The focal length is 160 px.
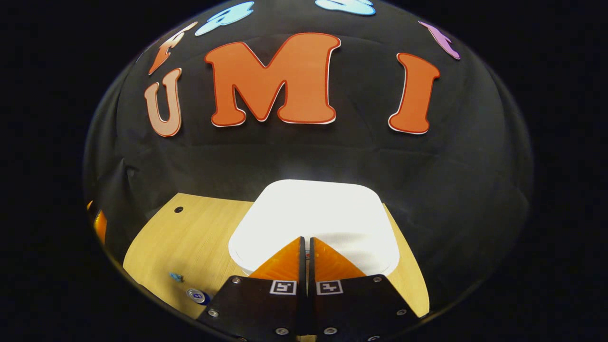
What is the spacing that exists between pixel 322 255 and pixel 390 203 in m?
0.543

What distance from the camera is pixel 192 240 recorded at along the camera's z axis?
39.1cm

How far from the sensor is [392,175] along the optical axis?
45.0 cm

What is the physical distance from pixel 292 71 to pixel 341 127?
0.194 meters

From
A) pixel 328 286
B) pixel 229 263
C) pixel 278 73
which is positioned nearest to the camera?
pixel 328 286

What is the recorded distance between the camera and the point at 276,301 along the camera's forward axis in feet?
0.171

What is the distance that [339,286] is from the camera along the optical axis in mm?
63

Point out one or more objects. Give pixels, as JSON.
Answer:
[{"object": "pop can", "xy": [197, 296]}]

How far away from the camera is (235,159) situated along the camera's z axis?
1.482 feet

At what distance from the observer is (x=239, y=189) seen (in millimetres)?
552

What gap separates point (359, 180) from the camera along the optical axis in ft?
1.579

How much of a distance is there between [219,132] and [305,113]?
0.250 meters

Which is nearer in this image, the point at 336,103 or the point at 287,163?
the point at 336,103

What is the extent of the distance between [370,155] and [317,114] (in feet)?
0.650

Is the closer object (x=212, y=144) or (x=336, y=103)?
(x=336, y=103)

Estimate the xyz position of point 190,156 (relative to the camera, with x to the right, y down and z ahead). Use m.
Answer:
(-0.403, -0.119, 0.453)

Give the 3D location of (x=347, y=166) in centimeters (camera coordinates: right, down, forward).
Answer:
(13.7, -6.5, 44.4)

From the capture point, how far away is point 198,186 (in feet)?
1.852
